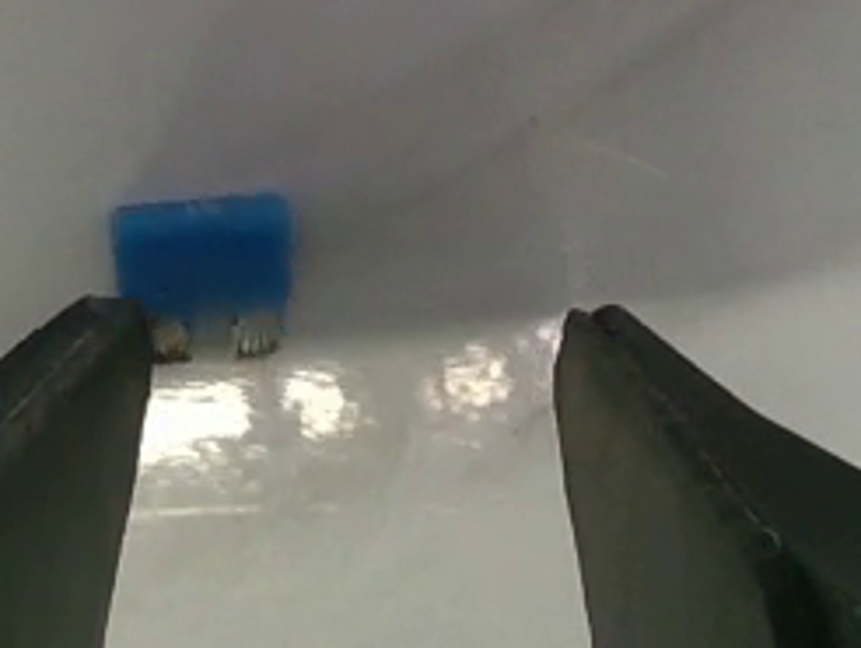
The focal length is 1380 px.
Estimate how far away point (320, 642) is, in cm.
17.0
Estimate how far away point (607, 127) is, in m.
0.153
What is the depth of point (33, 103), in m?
0.143
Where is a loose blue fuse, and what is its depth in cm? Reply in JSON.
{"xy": [204, 253], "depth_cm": 14.9}
